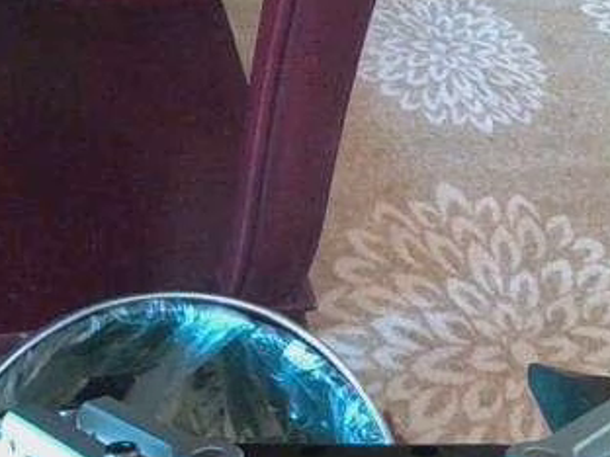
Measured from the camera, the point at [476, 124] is 39.1 in away.
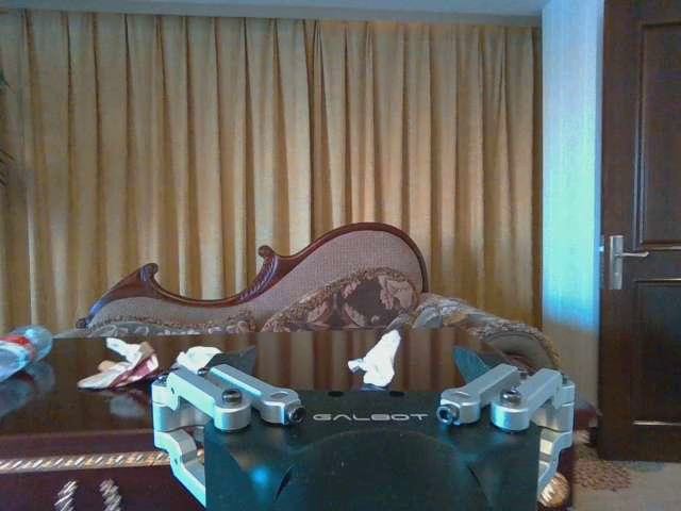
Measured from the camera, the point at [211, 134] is 98.8 in away.
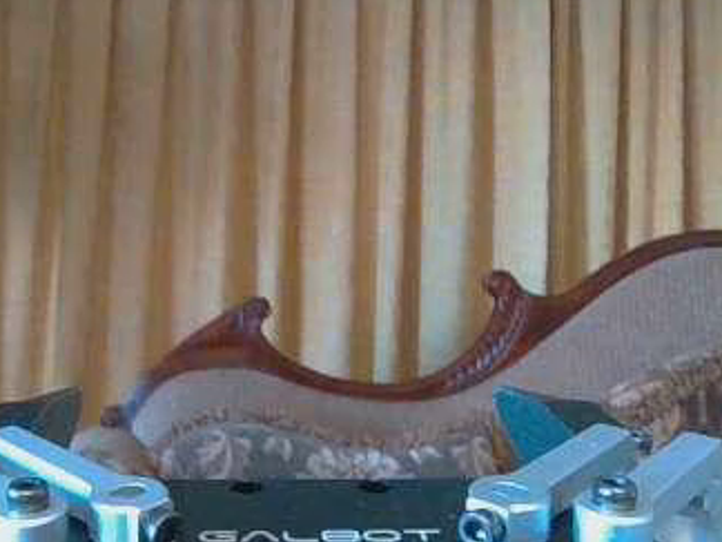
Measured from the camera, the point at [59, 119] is 96.2 in away.
